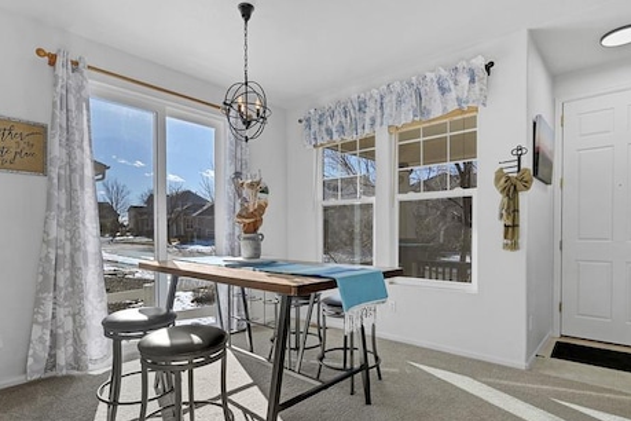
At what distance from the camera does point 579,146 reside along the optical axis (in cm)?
387

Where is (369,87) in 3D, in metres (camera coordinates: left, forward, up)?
(-0.57, 4.08, 1.30)

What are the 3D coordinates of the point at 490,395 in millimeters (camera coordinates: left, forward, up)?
(-1188, 2469, -1266)

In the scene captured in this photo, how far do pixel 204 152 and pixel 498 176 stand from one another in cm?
292

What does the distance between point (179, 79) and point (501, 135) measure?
307 centimetres

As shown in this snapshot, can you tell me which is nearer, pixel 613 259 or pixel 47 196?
pixel 47 196

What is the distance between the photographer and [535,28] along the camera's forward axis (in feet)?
10.1

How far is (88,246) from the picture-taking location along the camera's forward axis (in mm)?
2885

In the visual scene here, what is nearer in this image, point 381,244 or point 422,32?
point 422,32

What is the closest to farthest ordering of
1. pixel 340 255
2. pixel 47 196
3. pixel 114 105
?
1. pixel 47 196
2. pixel 114 105
3. pixel 340 255

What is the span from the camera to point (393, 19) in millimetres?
2946

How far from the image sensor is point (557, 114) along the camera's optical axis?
3.99m

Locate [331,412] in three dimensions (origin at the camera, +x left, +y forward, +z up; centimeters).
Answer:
(-10, 223, -126)

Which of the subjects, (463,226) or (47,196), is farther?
(463,226)

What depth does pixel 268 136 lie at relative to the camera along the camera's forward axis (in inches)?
185

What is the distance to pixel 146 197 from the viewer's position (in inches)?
139

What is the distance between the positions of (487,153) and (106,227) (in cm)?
337

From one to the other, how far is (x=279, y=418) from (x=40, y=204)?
2361 mm

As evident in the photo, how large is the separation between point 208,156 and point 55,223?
1.74m

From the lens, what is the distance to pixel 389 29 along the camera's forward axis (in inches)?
122

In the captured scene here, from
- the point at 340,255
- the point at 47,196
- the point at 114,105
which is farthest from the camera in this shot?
the point at 340,255

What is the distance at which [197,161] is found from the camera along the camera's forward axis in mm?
4022

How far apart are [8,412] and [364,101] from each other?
12.6 ft
